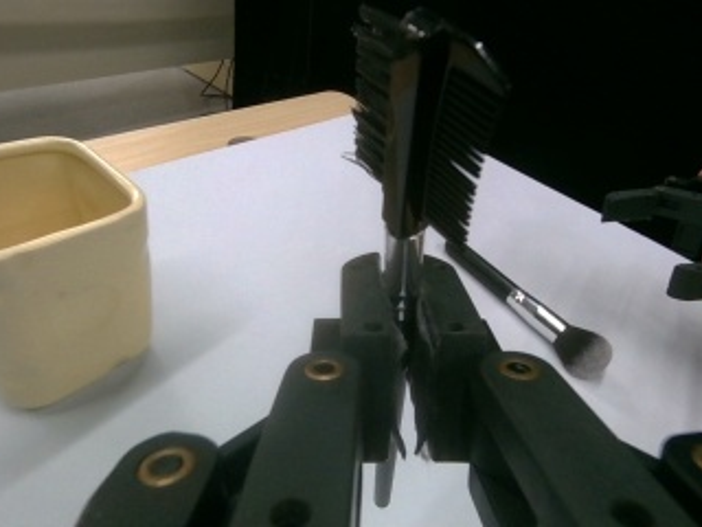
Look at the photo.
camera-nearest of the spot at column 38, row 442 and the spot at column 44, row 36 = spot at column 38, row 442
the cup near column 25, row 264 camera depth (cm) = 18.7
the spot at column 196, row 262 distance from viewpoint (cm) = 35.6
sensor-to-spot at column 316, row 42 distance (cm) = 143.8
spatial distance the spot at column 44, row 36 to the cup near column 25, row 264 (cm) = 145.2
